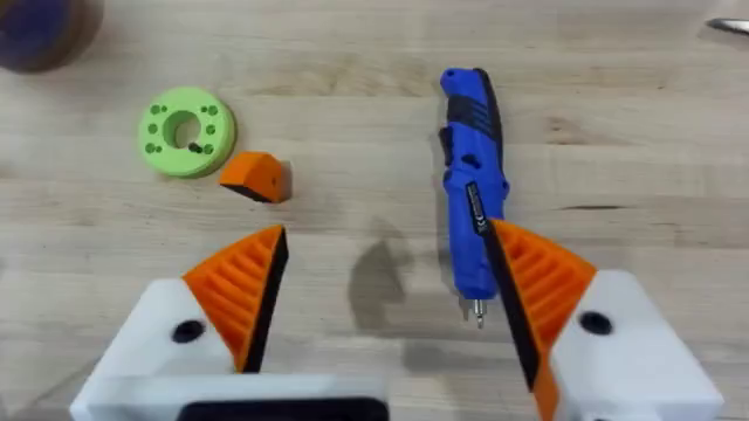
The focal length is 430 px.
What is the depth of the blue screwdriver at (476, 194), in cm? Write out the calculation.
Physical size ~ 20.0 cm
Edge pixels: (465, 69), (487, 299)
Apparent size = sqrt((487 - 465)**2 + (299 - 69)**2) = 231 px
Depth = focal length * physical size / apparent size = 430 * 20.0 / 231 = 37.2 cm
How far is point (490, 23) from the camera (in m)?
0.42
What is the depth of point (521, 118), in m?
0.40
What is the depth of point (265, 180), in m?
0.36
